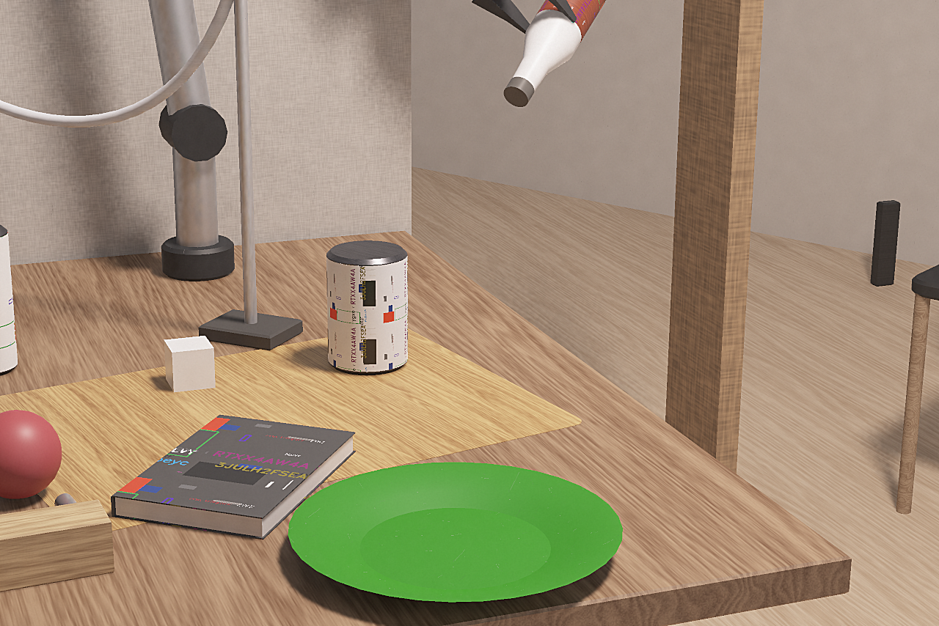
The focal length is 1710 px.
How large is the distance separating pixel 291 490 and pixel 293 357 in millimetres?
358

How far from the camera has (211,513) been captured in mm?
1232

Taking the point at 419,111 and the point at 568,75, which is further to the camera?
the point at 419,111

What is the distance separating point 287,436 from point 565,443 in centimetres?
22.7

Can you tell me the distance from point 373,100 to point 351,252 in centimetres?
50.3

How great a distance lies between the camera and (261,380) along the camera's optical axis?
1.545 meters

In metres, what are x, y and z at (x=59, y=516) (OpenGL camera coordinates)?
(-0.279, -0.139, -1.164)

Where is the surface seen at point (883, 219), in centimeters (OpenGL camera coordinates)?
(112.6, 25.4, -464.6)

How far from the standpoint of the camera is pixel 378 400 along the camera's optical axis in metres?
1.498

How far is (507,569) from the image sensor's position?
1.171 metres

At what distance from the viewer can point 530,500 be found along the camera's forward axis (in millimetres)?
1267

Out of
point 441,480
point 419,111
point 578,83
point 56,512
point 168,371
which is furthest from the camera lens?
point 419,111

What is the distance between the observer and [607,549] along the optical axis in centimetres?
116.8

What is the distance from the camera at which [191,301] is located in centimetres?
177.8

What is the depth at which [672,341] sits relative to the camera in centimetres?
297.7

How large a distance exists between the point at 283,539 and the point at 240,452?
5.17 inches

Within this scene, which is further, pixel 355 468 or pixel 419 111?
pixel 419 111
